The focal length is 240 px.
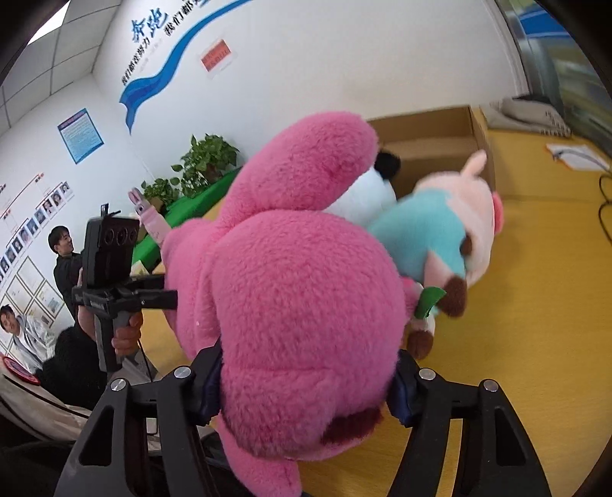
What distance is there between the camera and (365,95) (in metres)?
0.81

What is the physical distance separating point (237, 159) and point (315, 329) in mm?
1643

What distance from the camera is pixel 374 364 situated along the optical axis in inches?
2.87

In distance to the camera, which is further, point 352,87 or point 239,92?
point 239,92

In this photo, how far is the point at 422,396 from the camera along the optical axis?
0.07 m

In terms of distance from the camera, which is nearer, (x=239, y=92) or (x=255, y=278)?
(x=255, y=278)

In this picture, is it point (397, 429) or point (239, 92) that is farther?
point (239, 92)

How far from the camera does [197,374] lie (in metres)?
0.08

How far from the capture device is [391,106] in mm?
796

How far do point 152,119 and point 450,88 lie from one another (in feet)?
7.33

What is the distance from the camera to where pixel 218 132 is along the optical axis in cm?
135.2

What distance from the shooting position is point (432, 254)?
143 mm

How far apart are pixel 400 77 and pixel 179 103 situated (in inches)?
59.04

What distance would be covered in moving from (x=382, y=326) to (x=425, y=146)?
1.771 ft

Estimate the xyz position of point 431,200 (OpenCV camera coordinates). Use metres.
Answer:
(0.102, -0.051, 0.163)

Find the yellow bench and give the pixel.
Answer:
(536, 314)

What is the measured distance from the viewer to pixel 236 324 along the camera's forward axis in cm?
7.6

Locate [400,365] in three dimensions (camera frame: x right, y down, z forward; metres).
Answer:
(0.039, 0.040, 0.083)
